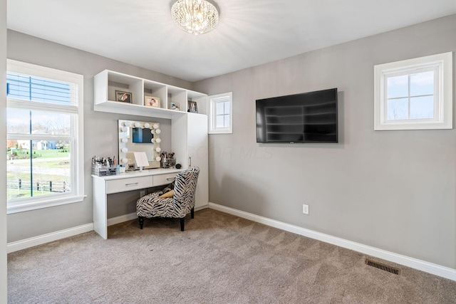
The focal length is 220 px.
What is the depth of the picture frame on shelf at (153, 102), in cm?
348.6
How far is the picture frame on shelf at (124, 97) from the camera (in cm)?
333.2
